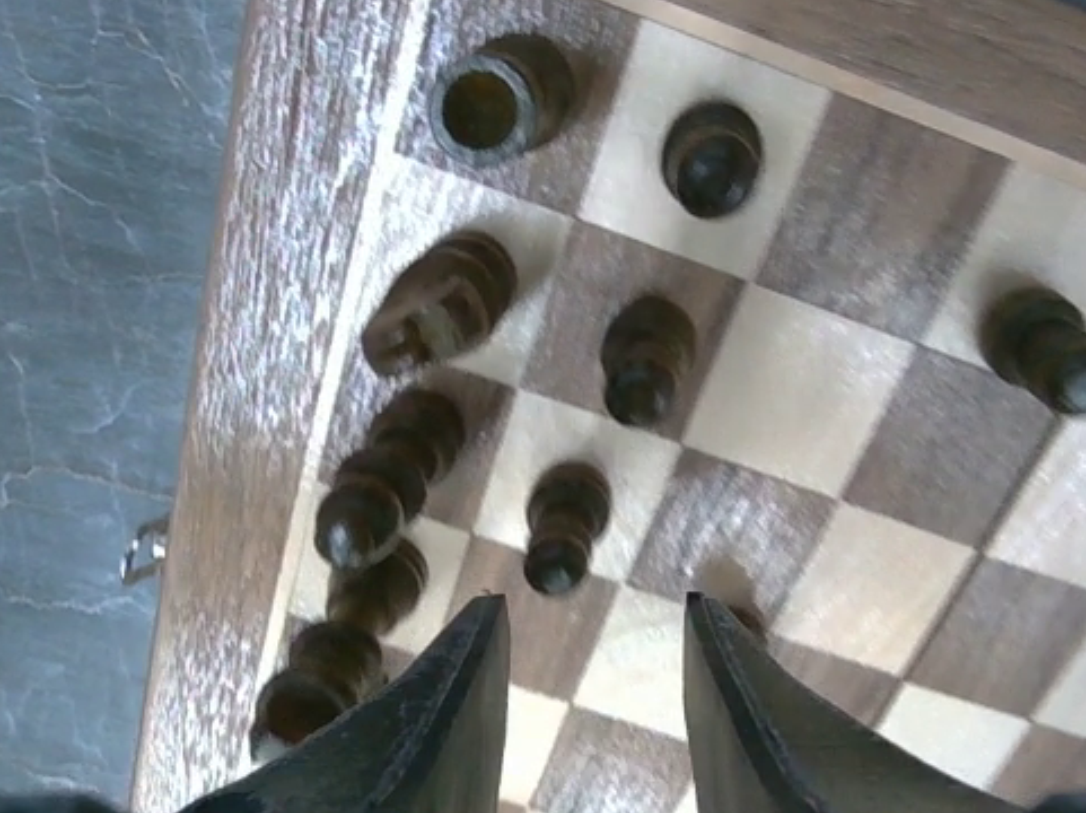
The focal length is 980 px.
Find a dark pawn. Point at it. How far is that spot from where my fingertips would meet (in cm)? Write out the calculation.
Where the fingertips would meet: at (594, 620), depth ≈ 14.9 cm
Dark pawn: at (1046, 355), depth ≈ 13.8 cm
Forward = object depth - fingertip depth = 13.8 - 14.9 = -1.1 cm
Right of the fingertips ≈ 6.4 cm
Down from the fingertips ≈ -3.9 cm
Total distance = sqrt(forward^2 + right^2 + down^2) = sqrt((-1.1)^2 + 6.4^2 + (-3.9)^2) = 7.6 cm
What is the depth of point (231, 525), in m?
0.184
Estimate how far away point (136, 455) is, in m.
0.207
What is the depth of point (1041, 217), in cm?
14.9
